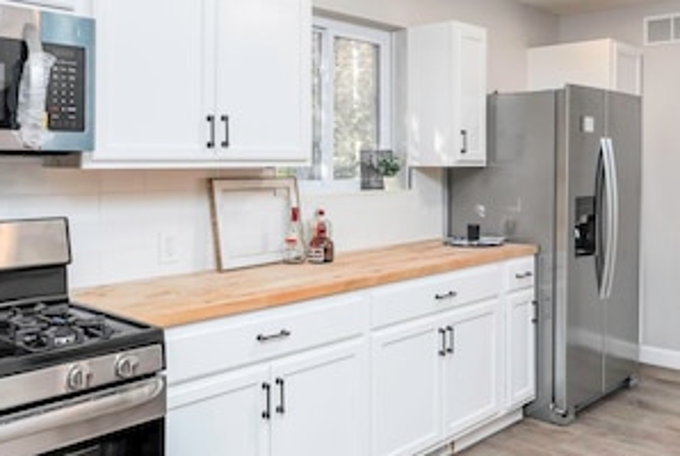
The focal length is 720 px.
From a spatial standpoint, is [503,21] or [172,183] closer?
[172,183]

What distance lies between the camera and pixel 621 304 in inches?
167

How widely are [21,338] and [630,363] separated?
11.5 feet

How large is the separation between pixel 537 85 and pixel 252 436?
3.18m

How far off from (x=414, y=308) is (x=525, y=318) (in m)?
0.96

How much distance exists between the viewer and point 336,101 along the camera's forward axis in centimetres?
372

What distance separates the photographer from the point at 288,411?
2.67m

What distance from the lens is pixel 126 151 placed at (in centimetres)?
248

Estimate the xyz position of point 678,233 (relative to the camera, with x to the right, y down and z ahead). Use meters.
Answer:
(2.31, 0.04, 4.66)

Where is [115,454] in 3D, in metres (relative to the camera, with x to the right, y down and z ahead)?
(-0.59, 0.60, 2.12)

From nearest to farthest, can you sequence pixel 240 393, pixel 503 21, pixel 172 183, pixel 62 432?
pixel 62 432
pixel 240 393
pixel 172 183
pixel 503 21

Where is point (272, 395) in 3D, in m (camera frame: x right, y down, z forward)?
(-0.22, 0.57, 2.61)

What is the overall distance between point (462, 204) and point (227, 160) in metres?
1.84

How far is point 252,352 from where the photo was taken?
253cm

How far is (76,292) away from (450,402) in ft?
5.48

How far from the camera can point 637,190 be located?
170 inches

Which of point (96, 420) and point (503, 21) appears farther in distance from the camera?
point (503, 21)

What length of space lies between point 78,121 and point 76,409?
0.85 meters

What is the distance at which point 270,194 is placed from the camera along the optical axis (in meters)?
3.29

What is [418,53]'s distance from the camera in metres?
3.88

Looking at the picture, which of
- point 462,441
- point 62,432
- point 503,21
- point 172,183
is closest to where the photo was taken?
point 62,432

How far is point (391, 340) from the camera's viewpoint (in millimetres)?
3051

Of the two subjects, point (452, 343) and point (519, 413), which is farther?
point (519, 413)
